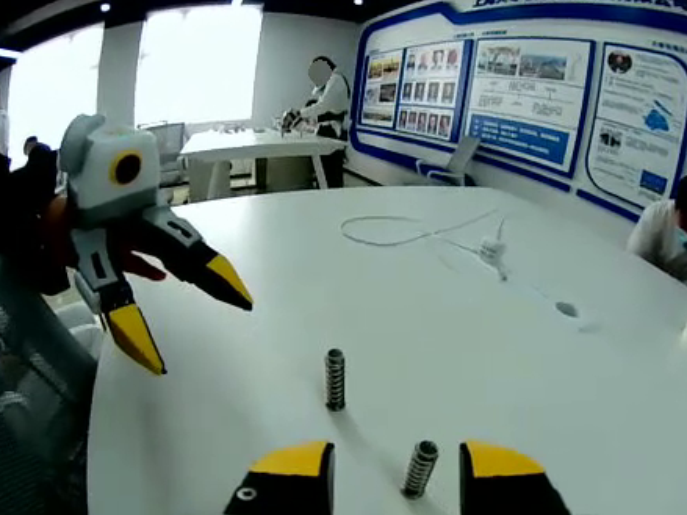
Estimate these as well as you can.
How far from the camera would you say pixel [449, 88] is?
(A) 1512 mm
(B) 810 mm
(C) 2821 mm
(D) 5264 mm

(C) 2821 mm

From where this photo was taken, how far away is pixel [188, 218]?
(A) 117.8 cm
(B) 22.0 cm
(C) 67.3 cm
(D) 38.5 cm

(C) 67.3 cm

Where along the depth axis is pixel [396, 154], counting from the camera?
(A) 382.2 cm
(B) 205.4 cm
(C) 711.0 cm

(A) 382.2 cm

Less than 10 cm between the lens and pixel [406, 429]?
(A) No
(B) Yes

(A) No

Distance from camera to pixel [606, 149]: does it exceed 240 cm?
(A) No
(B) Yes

(A) No

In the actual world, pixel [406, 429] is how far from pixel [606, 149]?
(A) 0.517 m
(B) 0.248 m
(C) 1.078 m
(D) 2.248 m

(D) 2.248 m

